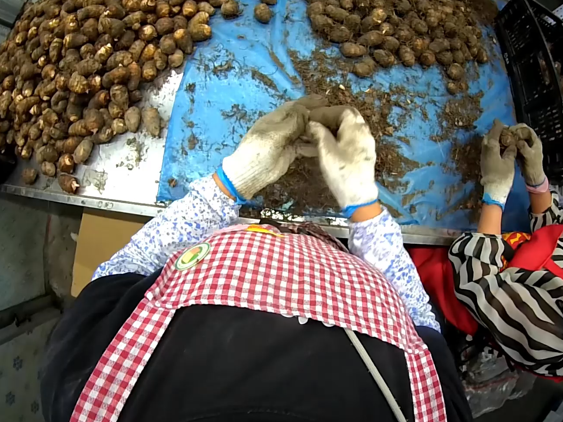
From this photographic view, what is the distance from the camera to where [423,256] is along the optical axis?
0.627 metres

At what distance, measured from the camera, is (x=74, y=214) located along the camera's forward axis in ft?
3.994

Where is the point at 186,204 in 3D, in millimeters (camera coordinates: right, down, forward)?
(-124, -8, 336)

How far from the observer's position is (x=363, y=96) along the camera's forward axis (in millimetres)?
533

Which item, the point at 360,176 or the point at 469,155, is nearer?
the point at 360,176

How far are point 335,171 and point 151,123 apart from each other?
1.309ft

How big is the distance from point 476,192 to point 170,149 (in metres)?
0.730

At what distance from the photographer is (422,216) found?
53.5cm

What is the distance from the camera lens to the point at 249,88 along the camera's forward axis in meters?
0.528

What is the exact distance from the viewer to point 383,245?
1.070ft

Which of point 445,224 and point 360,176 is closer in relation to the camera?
point 360,176

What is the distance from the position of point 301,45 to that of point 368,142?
14.95 inches

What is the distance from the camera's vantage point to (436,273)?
1.868ft

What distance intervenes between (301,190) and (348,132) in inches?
8.92

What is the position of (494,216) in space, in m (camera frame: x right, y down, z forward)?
(0.412, 0.012, 0.397)

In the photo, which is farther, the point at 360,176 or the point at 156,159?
the point at 156,159

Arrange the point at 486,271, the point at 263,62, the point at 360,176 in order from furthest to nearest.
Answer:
the point at 263,62 → the point at 486,271 → the point at 360,176

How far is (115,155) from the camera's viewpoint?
0.510 m

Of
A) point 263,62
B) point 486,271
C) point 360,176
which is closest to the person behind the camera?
point 360,176

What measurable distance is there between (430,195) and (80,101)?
82.8cm

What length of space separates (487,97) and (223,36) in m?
0.748

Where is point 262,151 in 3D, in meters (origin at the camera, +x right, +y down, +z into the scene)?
(-0.023, -0.072, 0.321)

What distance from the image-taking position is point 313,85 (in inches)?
20.75
